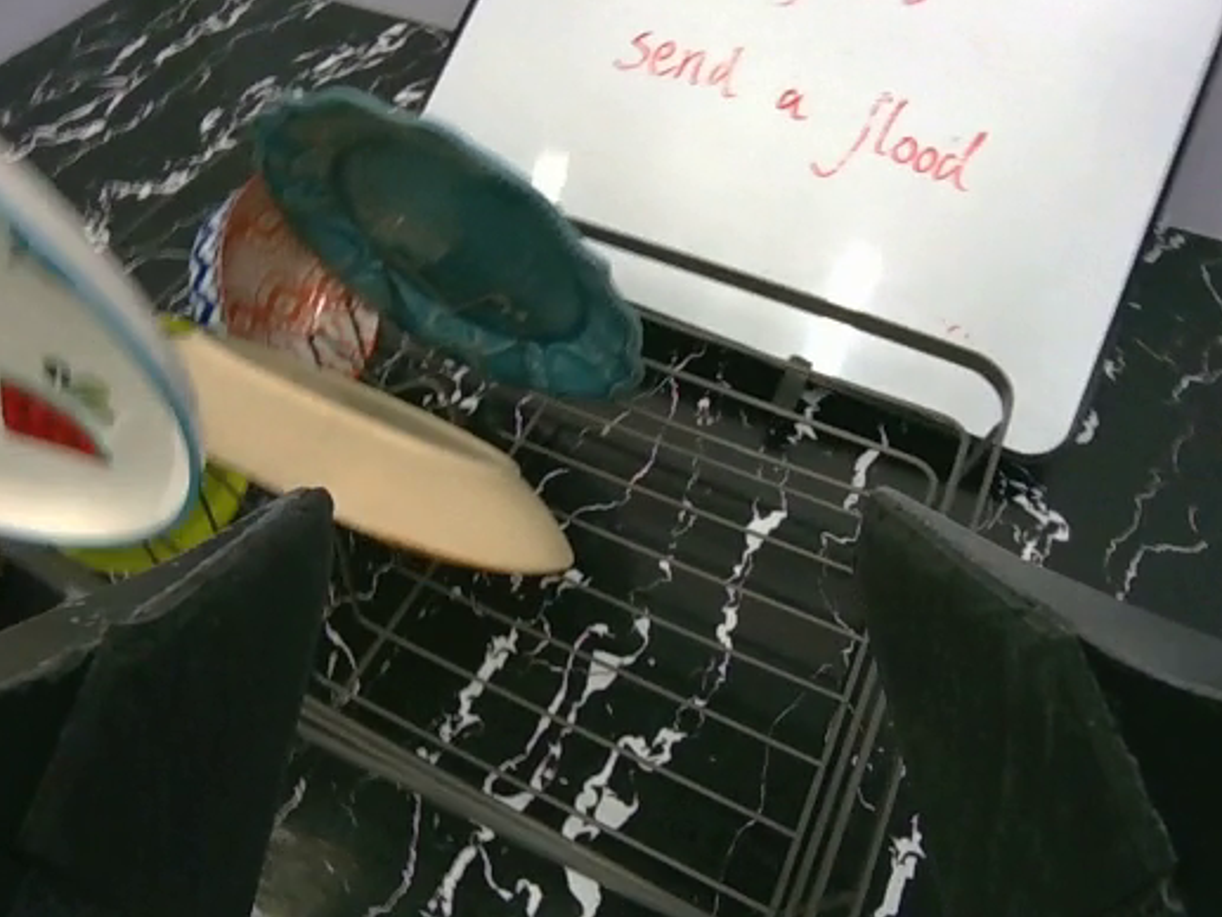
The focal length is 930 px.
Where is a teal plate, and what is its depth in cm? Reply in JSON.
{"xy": [431, 230], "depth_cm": 43.8}
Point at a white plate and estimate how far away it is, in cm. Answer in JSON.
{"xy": [10, 395], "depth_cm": 23.5}
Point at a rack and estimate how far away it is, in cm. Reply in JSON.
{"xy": [705, 615], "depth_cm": 43.6}
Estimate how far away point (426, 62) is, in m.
0.75
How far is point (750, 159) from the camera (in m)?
0.53
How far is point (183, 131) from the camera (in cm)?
69.1
